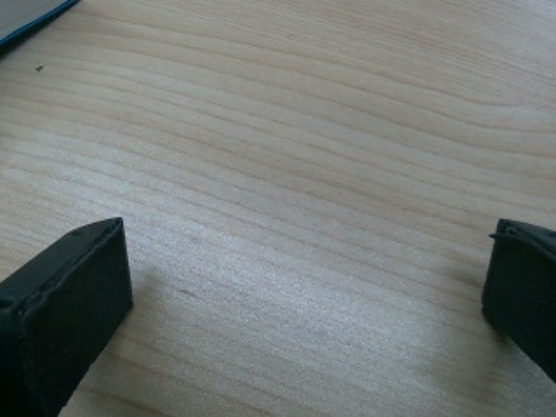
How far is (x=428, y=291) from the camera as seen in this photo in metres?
0.10

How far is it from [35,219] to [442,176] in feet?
0.39

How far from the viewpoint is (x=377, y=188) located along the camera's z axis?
11.2 centimetres

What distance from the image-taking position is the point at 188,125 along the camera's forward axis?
122 mm

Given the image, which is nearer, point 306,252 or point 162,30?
point 306,252

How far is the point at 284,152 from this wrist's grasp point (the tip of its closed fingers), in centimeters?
2.5

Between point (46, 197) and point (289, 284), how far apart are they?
0.08 meters

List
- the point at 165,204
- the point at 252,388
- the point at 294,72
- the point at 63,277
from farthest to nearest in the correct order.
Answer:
the point at 294,72, the point at 165,204, the point at 252,388, the point at 63,277

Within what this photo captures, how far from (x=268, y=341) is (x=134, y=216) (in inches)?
2.03

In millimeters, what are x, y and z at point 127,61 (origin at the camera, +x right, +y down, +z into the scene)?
(-55, -53, 135)

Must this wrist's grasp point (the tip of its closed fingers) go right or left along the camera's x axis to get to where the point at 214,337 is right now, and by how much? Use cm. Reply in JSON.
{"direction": "left", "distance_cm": 2.3}

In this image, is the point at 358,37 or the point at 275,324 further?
the point at 358,37

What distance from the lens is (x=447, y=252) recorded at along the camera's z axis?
104mm

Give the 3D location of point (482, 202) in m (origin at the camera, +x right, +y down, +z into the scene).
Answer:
(0.060, -0.002, 0.111)

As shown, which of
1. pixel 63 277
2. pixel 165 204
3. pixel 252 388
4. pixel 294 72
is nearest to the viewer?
pixel 63 277

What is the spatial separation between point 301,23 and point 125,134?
7.9 cm

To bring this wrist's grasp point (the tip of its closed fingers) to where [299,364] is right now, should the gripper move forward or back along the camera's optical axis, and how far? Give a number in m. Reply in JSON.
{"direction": "back", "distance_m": 0.022}

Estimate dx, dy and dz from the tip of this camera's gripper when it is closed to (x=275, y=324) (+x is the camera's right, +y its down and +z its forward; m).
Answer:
(-0.008, 0.023, -0.018)

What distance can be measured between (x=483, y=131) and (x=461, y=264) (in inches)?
1.89

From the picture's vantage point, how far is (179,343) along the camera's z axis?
3.64 inches

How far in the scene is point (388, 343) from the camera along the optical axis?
0.306 ft

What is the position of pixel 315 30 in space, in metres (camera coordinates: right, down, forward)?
(0.014, -0.068, 0.143)

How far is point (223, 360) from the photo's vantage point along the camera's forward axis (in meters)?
0.09

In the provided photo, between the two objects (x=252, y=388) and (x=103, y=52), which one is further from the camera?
(x=103, y=52)

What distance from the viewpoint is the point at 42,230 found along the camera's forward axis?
10.5 centimetres

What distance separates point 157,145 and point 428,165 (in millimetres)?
85

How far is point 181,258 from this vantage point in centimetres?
10.2
